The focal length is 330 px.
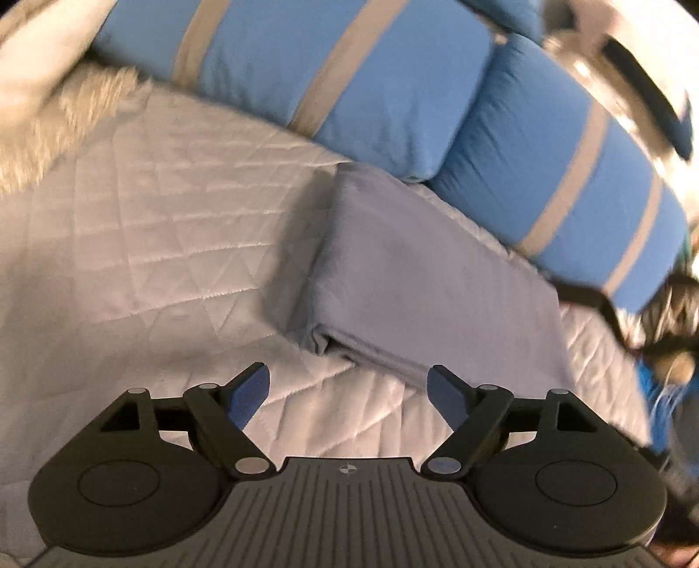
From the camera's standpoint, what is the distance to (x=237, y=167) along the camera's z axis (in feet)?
1.144

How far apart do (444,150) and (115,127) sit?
0.456 m

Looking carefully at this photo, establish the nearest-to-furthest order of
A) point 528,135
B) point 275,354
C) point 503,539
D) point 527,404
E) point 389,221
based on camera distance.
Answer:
point 503,539, point 527,404, point 275,354, point 389,221, point 528,135

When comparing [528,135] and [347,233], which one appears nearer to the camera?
[347,233]

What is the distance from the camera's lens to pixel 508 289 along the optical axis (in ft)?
1.093

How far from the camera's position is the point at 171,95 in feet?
1.213

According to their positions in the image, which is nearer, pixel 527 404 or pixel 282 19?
pixel 527 404

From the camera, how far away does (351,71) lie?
13.95 inches

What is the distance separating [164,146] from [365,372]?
0.340m

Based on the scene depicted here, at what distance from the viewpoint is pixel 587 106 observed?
0.359 m

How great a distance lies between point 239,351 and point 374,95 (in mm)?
359

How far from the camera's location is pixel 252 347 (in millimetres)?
223

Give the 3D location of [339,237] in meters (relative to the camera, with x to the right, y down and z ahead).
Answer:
(-0.006, -0.047, 0.261)

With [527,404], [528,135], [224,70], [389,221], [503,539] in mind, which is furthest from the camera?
[528,135]

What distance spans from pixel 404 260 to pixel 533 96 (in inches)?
14.19

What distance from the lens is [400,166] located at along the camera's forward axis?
43.1 centimetres

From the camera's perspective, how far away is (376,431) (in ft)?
0.719

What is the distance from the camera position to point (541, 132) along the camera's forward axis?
383 millimetres

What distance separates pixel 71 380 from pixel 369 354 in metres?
0.201

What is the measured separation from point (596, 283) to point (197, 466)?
0.670 m

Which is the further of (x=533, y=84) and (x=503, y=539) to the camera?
(x=533, y=84)

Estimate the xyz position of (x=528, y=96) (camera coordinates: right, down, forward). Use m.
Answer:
(0.271, -0.295, 0.364)

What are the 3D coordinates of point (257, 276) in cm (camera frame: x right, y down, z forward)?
(-7.4, -1.5, 26.5)
